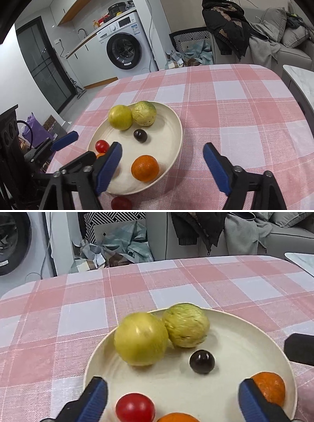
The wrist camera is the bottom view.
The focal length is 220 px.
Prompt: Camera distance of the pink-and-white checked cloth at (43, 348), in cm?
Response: 24.0 centimeters.

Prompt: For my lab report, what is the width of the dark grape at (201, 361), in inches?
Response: 1.0 inches.

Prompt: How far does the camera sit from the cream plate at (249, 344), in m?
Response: 0.238 meters.

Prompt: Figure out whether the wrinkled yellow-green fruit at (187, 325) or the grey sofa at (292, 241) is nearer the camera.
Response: The wrinkled yellow-green fruit.

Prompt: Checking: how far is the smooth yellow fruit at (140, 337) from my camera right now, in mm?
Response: 189 millimeters.

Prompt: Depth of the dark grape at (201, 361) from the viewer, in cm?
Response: 20.5 centimeters.

